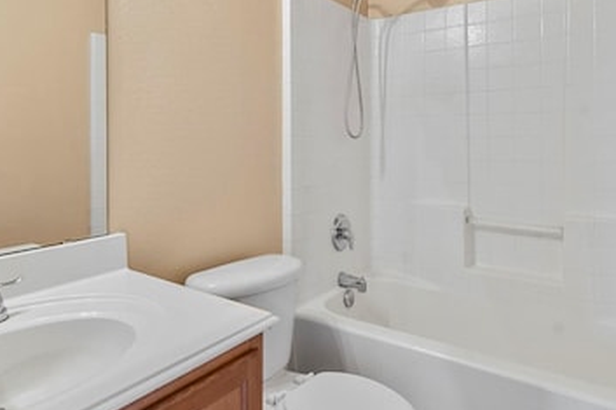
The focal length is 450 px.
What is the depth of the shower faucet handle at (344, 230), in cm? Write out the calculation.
Edges: (338, 214), (344, 251)
Physical size ≈ 17.9 cm
Size in pixels = √((344 - 338)² + (251 - 214)²) = 37 px
Depth = focal length × physical size / size in pixels = 450 × 17.9 / 37 = 217.7 cm
